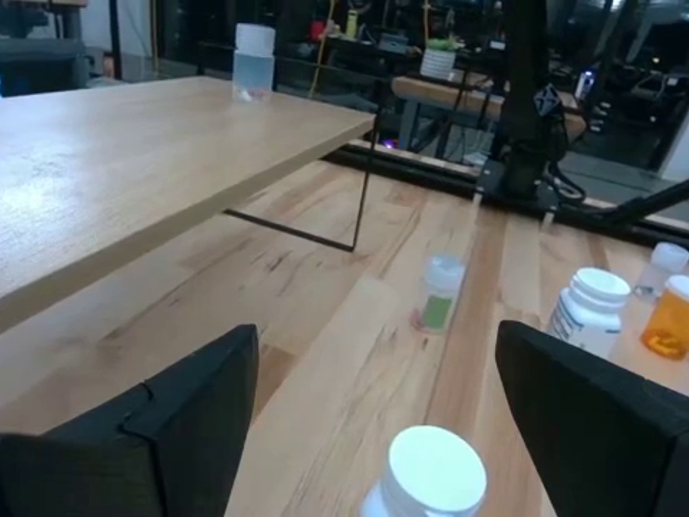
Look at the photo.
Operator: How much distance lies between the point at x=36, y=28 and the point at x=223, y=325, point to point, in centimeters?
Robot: 377.1
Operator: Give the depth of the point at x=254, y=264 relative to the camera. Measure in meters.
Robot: 0.458
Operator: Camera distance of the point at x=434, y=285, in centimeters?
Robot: 38.5
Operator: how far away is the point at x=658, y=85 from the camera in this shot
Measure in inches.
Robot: 129.5
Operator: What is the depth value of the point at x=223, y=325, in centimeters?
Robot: 36.8
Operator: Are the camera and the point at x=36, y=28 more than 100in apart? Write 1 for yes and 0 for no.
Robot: 1
